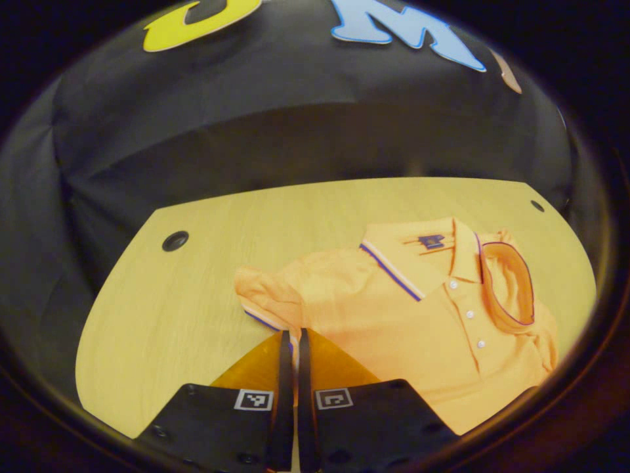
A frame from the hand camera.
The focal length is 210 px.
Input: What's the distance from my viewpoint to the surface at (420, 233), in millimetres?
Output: 278 mm
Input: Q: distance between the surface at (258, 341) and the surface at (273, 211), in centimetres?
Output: 25.0 cm
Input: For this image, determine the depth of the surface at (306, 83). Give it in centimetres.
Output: 29.8 cm
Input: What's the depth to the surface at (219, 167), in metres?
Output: 0.393 m
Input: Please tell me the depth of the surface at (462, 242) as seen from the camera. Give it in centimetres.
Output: 24.8 cm
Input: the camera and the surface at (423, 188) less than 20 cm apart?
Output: No
